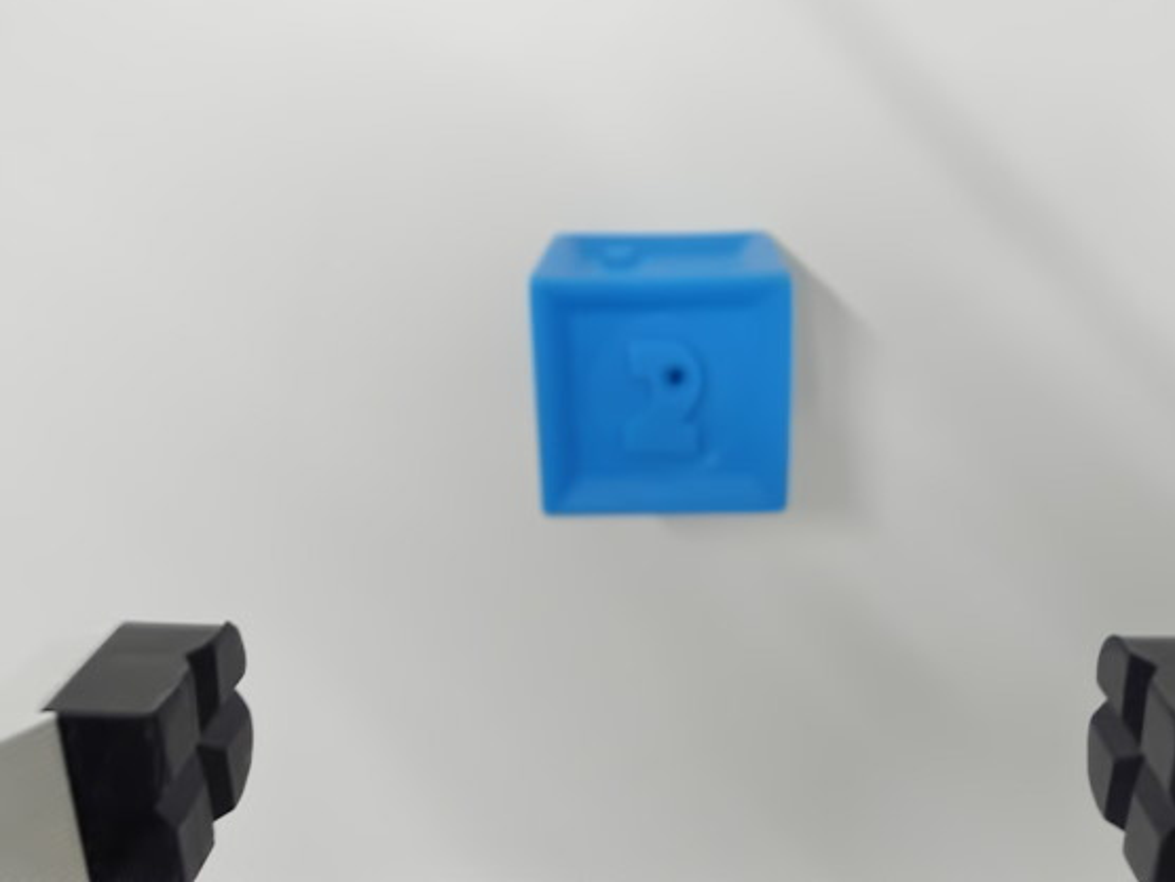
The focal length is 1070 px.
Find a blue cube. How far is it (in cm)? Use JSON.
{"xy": [664, 331], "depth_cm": 21.8}
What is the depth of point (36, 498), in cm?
27.8
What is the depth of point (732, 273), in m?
0.21
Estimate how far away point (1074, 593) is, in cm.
28.8
